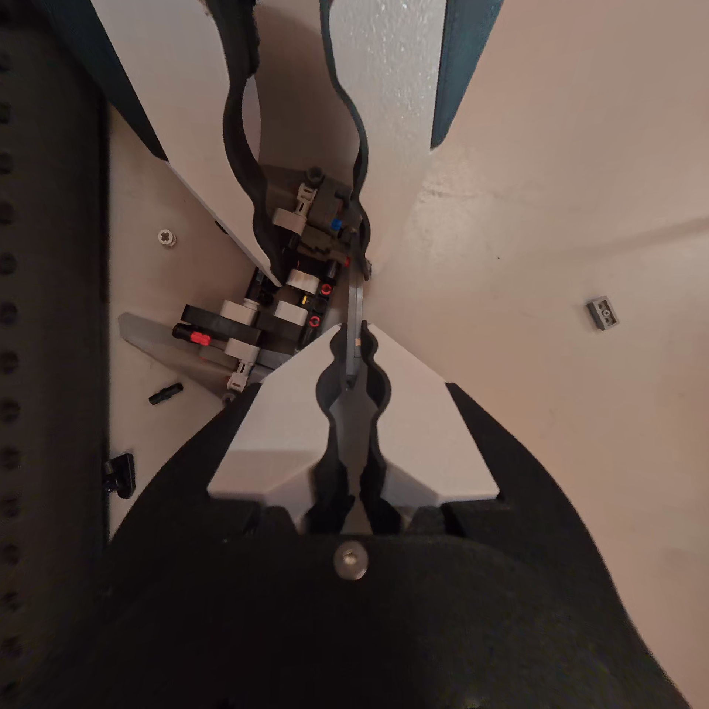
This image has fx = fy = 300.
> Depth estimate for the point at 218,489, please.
approx. 64 millimeters
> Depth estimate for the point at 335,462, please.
approx. 75 millimeters
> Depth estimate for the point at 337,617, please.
approx. 43 millimeters
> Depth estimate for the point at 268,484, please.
approx. 65 millimeters
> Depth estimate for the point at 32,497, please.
approx. 135 millimeters
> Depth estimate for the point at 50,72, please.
approx. 133 millimeters
